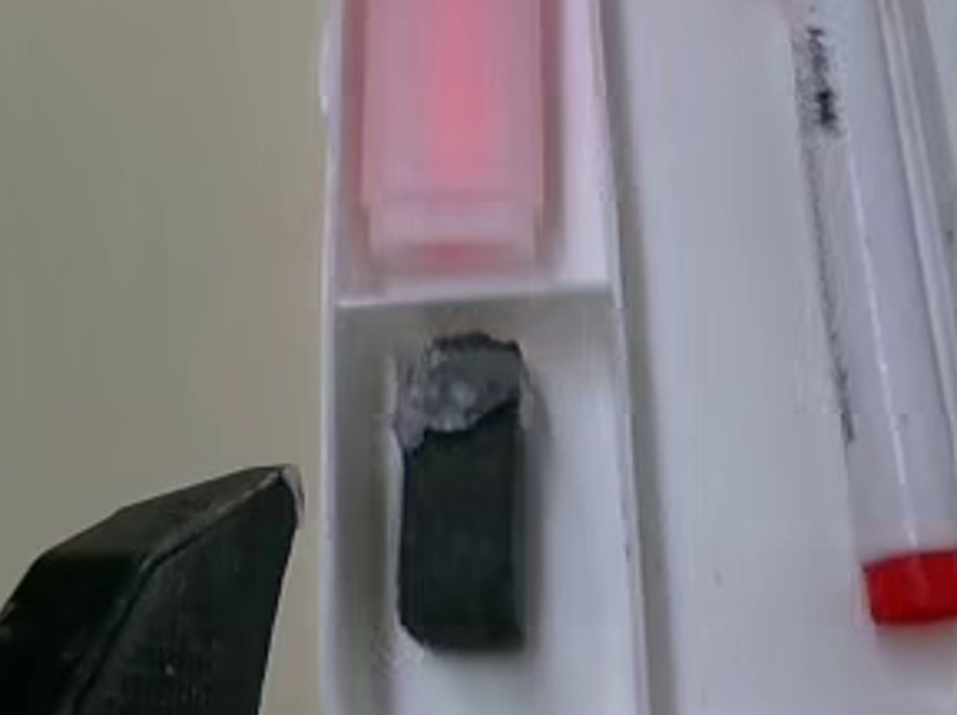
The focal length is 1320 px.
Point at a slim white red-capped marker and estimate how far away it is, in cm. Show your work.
Position in the image: (882, 345)
Edge pixels: (815, 220), (910, 207)
Size in the image = √((910 − 815)² + (220 − 207)²) = 96 px
Actual size ≈ 1.3 cm
Distance from the camera = focal length × actual size ÷ size in the image = 1320 × 1.3 ÷ 96 = 17.9 cm
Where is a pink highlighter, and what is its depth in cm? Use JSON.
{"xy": [455, 137], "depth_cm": 18.6}
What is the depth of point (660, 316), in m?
0.180
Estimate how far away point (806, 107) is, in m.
0.185
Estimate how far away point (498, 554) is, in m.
0.160
